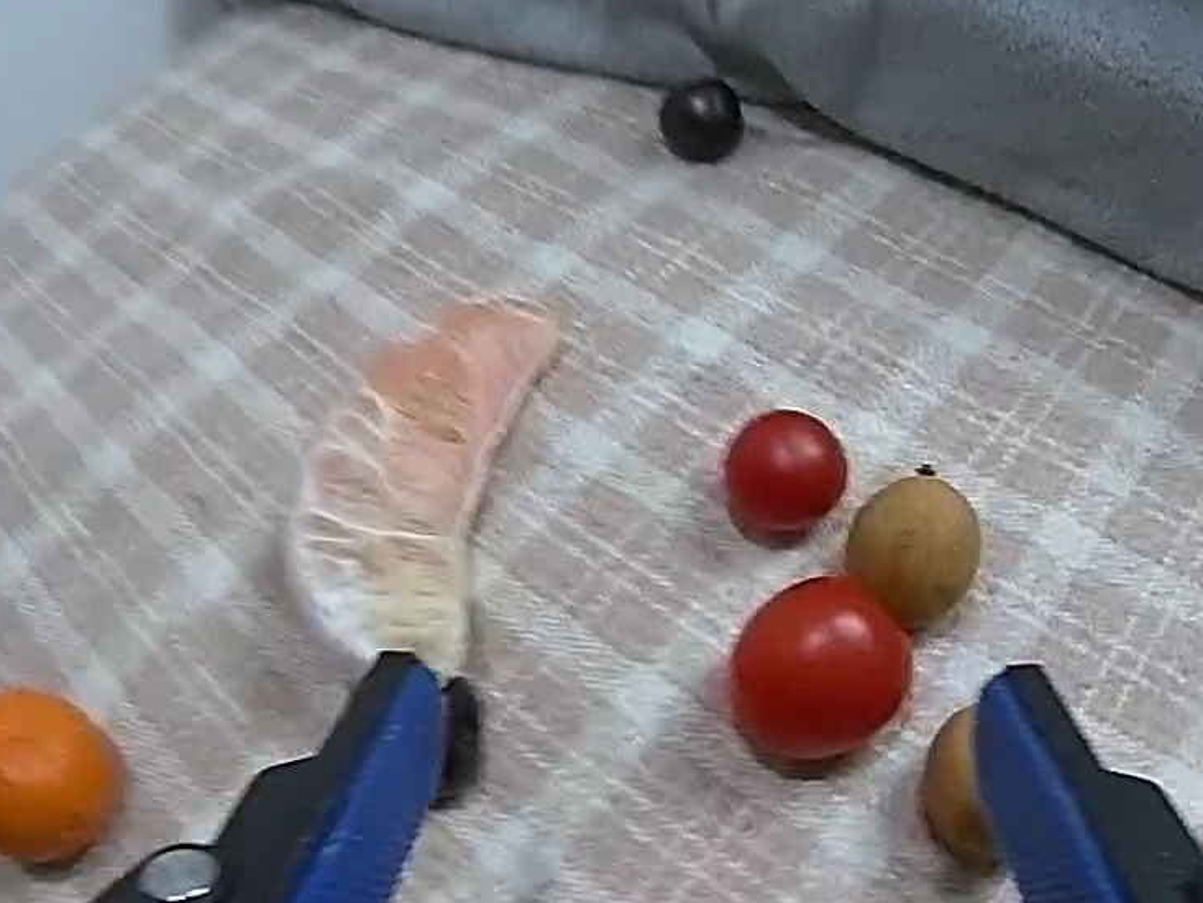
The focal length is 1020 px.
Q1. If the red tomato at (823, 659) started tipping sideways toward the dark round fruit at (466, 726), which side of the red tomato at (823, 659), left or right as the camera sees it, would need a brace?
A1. left

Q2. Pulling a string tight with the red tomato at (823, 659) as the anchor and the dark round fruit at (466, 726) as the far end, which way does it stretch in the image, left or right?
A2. left

